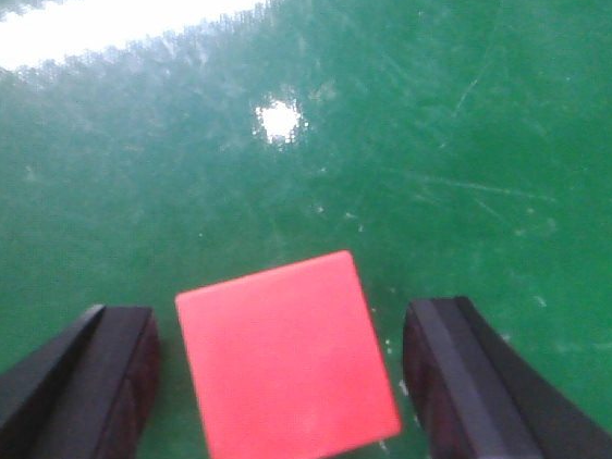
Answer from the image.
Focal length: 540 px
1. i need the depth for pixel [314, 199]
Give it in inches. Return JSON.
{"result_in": 5.7}
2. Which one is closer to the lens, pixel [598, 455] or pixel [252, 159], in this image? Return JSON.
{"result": "pixel [598, 455]"}
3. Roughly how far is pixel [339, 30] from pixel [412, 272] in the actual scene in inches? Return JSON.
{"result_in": 2.9}
